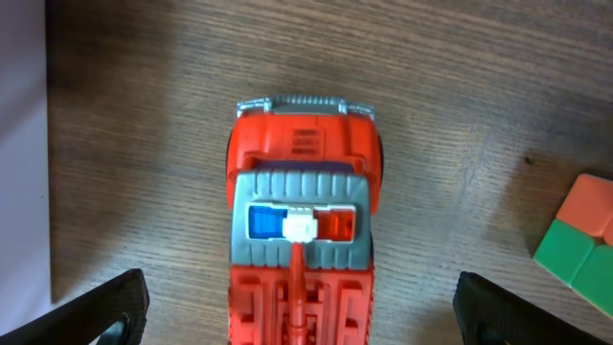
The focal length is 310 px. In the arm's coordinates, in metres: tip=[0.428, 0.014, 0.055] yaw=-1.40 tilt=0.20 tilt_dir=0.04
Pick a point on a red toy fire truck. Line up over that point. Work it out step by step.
Red toy fire truck: at (302, 230)
Spot straight below the gripper: (303, 285)
Offset right in the picture: about 0.000 m
Offset up in the picture: about 0.020 m
Picture right, in the arm's axes = (cos(yaw), sin(yaw)) = (cos(-1.40), sin(-1.40)) = (0.170, -0.985)
Picture up, in the arm's axes = (-sin(yaw), cos(yaw)) = (0.985, 0.170)
Move = offset right * picture right + offset up * picture up = 0.000 * (0.170, -0.985) + 0.020 * (0.985, 0.170) = (0.020, 0.003) m
Goal = tip + move = (0.428, 0.014) + (0.020, 0.003) = (0.448, 0.017) m
Distance to move = sqrt(0.020^2 + 0.003^2) = 0.02022 m
Already lined up (within 0.02 m)? 0.02022 >= 0.02, so no
